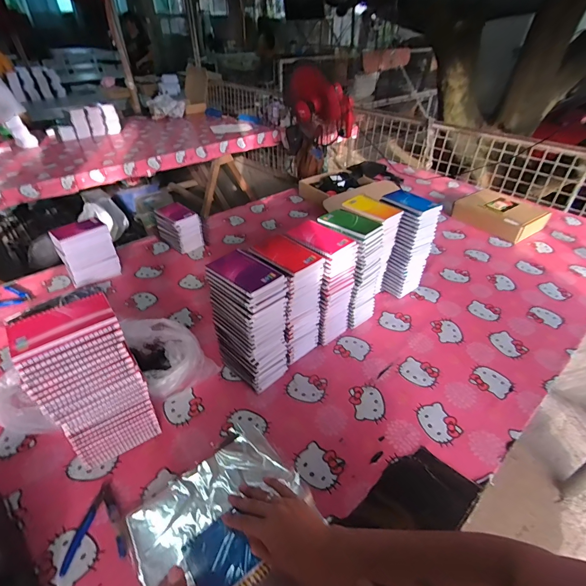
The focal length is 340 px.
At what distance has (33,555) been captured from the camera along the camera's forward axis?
0.523 meters

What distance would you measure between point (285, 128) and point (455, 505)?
2.642 meters

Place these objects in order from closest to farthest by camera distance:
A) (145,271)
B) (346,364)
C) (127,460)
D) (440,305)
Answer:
(127,460) < (346,364) < (440,305) < (145,271)

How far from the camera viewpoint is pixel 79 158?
209.7 cm

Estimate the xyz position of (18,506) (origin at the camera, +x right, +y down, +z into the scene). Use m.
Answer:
(-0.462, 0.360, 0.575)

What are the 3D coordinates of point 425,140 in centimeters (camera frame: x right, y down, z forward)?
(74.9, -86.2, 193.1)

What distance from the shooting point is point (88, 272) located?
105.4 centimetres

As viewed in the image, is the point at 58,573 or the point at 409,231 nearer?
the point at 58,573

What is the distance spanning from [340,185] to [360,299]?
843 millimetres

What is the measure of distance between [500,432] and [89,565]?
753mm

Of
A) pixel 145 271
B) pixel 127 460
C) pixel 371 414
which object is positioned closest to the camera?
pixel 127 460

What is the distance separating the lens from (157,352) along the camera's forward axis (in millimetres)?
825

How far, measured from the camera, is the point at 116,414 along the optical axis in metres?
0.592

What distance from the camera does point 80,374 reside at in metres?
0.510

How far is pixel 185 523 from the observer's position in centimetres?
55.1

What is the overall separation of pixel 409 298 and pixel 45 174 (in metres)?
2.046

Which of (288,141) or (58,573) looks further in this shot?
(288,141)

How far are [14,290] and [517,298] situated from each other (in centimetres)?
153.3

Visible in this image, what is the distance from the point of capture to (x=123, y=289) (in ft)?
3.405

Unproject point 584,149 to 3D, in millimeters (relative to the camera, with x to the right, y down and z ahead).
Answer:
(1325, -651, 1556)

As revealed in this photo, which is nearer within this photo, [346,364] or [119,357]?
[119,357]

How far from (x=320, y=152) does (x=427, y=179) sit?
33.83 inches

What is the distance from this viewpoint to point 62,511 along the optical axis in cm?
57.1
